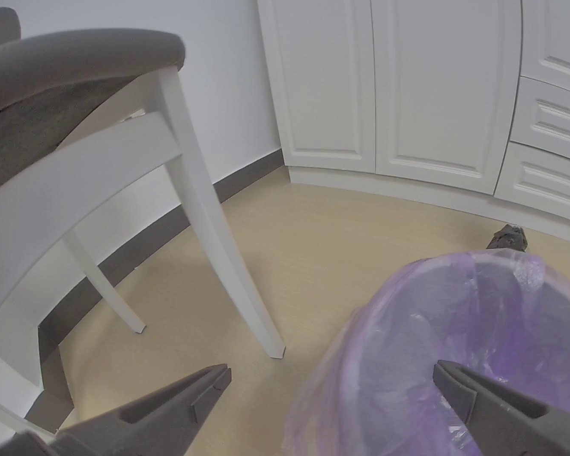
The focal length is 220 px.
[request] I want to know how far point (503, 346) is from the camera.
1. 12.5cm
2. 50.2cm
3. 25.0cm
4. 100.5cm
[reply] 1
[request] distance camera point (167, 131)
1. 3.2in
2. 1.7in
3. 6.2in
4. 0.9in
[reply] 3
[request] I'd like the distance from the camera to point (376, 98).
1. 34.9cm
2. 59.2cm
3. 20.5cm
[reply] 2
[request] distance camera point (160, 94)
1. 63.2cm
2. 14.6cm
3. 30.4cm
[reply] 2
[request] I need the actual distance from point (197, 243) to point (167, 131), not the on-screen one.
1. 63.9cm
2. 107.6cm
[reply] 1
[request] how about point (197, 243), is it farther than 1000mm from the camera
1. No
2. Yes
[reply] 1
